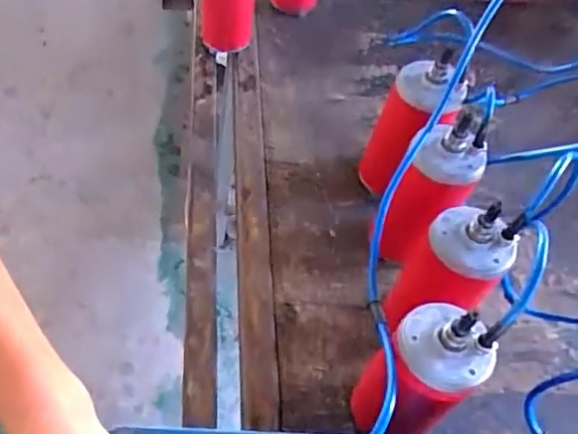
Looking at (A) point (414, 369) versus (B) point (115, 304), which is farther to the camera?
(B) point (115, 304)

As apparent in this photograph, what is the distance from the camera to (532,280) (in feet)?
1.58

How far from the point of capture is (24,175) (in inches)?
64.07

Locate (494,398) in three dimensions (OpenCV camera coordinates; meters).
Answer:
(0.216, 0.195, 0.663)

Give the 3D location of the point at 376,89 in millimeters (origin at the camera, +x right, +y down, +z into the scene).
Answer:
(124, -187, 896)

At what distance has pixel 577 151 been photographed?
0.56 meters

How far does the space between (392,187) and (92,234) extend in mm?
1192

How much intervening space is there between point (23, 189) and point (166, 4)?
0.84m

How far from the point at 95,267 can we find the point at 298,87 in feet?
2.99

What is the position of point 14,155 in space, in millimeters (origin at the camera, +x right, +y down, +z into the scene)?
(-821, -185, 1654)

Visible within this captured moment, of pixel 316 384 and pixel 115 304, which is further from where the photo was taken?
pixel 115 304

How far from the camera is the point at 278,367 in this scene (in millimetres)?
638

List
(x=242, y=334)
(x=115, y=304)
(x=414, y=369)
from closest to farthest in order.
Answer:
(x=414, y=369) → (x=242, y=334) → (x=115, y=304)

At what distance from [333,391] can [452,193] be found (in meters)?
0.24

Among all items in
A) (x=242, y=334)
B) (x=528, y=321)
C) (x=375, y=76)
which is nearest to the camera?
(x=242, y=334)

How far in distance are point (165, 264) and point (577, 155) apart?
1220mm

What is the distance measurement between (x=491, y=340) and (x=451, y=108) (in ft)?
0.92

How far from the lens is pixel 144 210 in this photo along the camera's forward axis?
1572 mm

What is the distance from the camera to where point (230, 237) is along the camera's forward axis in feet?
5.24

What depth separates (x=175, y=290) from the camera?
152.9 centimetres

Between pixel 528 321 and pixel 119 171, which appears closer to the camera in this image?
pixel 528 321

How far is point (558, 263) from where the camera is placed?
75.2cm

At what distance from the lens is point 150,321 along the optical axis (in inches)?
58.92
